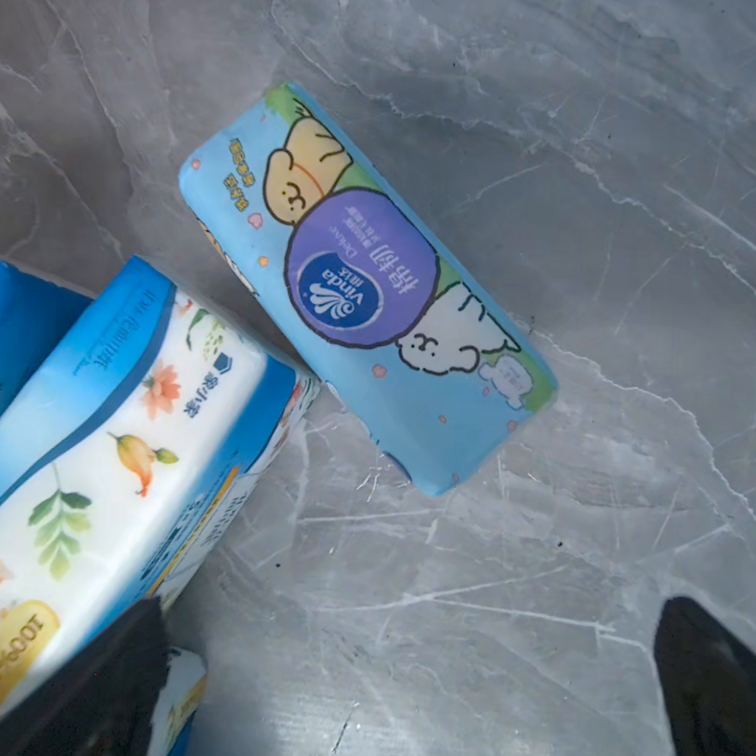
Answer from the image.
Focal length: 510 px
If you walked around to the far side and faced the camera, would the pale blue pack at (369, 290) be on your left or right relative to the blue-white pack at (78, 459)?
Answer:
left
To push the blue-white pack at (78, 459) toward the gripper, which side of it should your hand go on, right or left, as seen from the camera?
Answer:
left
